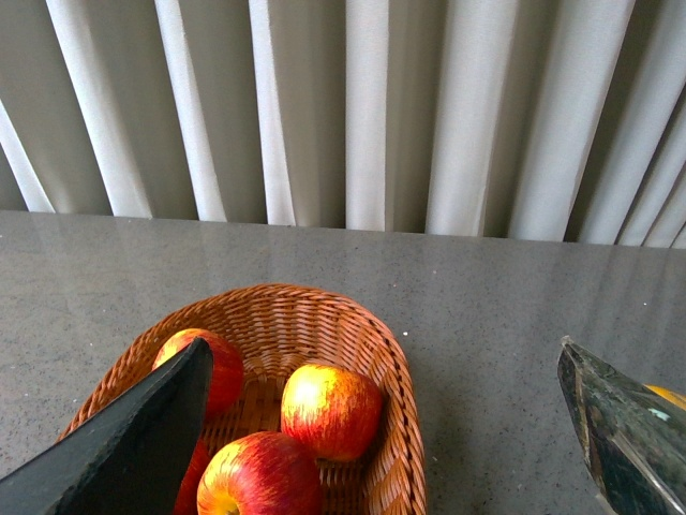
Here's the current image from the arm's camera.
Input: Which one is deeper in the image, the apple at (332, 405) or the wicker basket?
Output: The wicker basket sits farther back.
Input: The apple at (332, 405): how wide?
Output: About 0.071 meters across.
